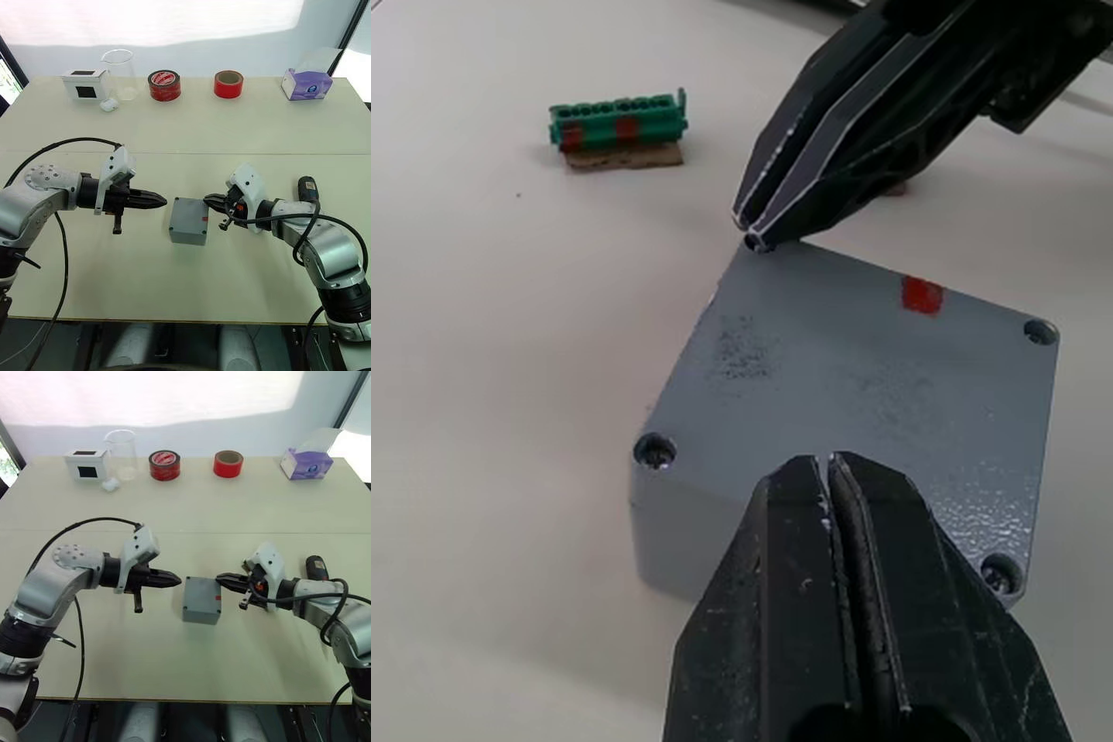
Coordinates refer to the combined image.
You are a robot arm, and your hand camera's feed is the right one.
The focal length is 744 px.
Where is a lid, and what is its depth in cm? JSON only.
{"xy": [887, 374], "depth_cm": 14.7}
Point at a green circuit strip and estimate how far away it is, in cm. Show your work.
Location: (617, 127)
Edges: (552, 132), (686, 113)
Apparent size = sqrt((686 - 552)^2 + (132 - 113)^2) = 135 px
Physical size: about 4.5 cm
Depth = focal length * physical size / apparent size = 744 * 4.5 / 135 = 24.8 cm
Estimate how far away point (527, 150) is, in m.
0.251
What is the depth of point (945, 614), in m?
0.063
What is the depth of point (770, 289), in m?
0.154
